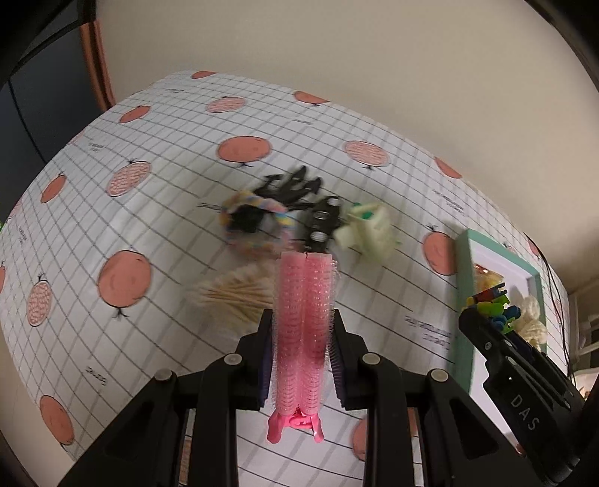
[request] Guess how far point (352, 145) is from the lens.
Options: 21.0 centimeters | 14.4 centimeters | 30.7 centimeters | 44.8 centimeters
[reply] 30.7 centimeters
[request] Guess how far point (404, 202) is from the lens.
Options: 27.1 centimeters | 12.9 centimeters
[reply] 27.1 centimeters
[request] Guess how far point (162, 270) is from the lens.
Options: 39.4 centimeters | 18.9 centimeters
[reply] 18.9 centimeters
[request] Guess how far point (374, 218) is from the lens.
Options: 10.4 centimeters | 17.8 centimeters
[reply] 17.8 centimeters
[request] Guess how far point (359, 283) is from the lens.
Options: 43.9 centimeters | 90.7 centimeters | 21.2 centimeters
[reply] 21.2 centimeters
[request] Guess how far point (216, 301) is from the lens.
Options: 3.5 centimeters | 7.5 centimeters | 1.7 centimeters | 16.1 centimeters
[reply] 16.1 centimeters
